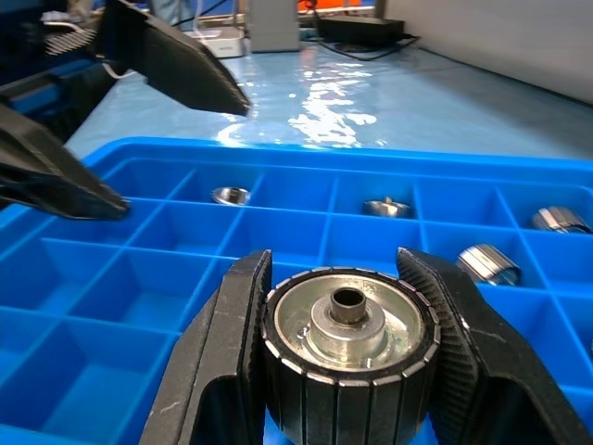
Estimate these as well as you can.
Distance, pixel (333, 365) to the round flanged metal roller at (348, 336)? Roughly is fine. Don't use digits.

six millimetres

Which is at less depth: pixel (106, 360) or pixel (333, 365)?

pixel (333, 365)

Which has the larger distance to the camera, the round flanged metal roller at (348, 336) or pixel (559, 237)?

pixel (559, 237)

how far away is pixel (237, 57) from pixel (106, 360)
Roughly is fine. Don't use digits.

seven hundred seventy-six millimetres

